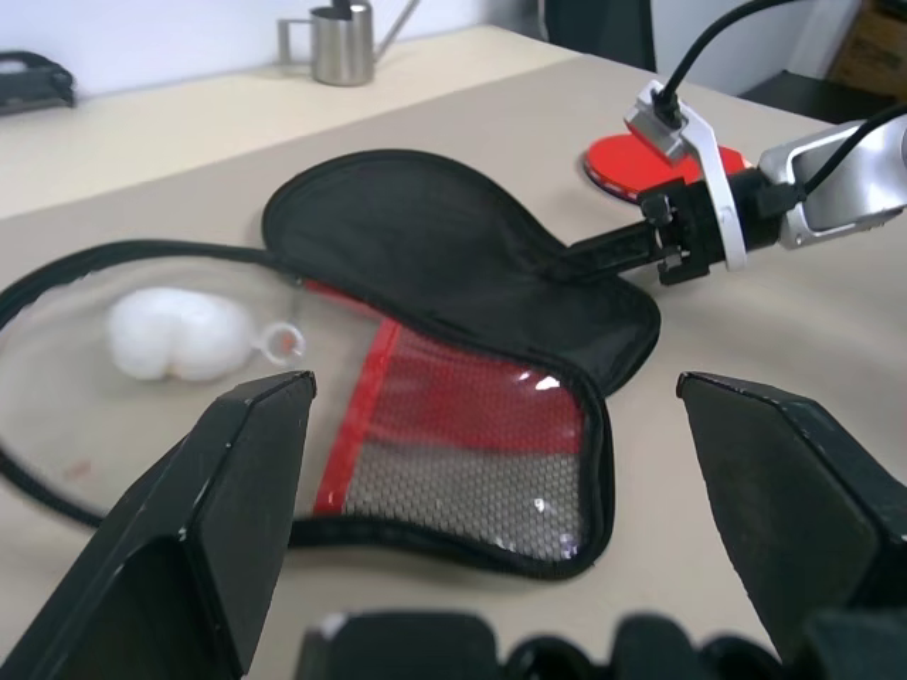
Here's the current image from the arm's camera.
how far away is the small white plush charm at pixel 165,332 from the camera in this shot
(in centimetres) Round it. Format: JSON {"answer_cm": 26}
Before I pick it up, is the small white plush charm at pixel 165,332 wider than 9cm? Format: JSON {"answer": false}
